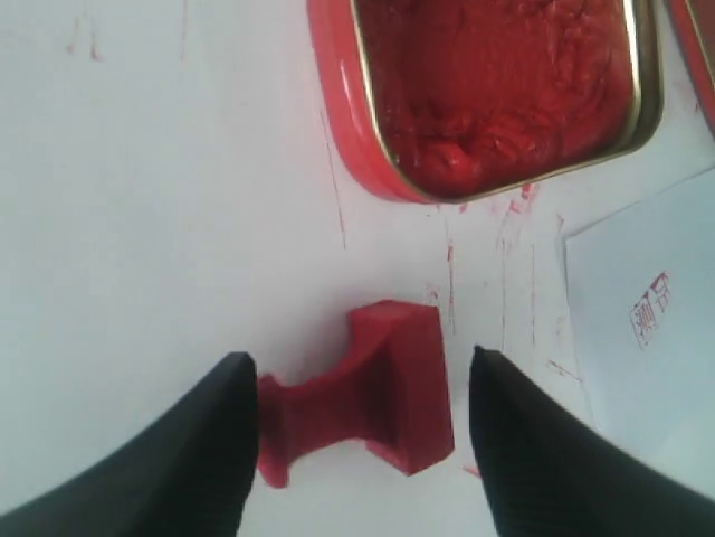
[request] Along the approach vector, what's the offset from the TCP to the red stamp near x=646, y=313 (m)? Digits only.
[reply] 0.111
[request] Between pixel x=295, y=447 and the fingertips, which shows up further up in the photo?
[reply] the fingertips
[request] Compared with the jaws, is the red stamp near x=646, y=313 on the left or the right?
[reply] right
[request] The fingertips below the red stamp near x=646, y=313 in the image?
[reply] yes
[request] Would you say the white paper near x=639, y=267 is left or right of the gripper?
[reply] right
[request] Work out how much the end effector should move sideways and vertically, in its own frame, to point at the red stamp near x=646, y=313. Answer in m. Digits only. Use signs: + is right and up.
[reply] (0.122, -0.039)
